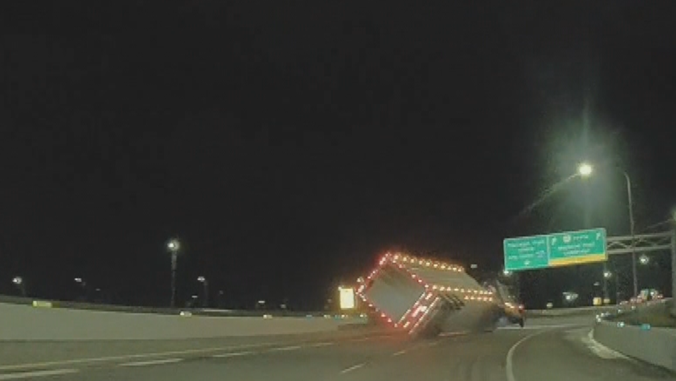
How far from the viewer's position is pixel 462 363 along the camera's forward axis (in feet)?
78.0

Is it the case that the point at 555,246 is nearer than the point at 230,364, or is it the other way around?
the point at 230,364

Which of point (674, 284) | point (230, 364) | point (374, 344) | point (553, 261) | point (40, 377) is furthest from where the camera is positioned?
point (553, 261)

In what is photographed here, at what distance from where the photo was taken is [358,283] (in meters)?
41.6

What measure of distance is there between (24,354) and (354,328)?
26.9 metres

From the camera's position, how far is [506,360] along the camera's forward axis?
2562 cm

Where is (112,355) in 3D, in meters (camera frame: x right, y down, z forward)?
(-5.84, 4.27, 23.22)

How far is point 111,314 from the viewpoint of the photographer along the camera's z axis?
25.0 m

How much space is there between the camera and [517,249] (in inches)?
2621

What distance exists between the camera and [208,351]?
27.9 meters

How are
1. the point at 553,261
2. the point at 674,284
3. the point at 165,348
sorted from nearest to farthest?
the point at 165,348
the point at 674,284
the point at 553,261

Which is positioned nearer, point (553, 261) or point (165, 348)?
point (165, 348)

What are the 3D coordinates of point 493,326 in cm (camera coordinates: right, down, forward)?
(982, 860, 5650)

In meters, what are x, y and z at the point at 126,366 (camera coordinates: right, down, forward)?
(-4.74, 3.94, 20.03)

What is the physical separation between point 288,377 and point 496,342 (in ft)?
70.3

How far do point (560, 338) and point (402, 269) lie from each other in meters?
10.0

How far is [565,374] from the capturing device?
2058 centimetres

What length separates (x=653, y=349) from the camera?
947 inches

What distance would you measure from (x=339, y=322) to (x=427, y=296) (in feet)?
32.2

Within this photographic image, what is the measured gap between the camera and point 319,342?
120 ft

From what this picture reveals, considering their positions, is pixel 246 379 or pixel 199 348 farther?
pixel 199 348

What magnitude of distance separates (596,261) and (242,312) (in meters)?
28.7

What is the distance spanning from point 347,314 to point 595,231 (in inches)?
794
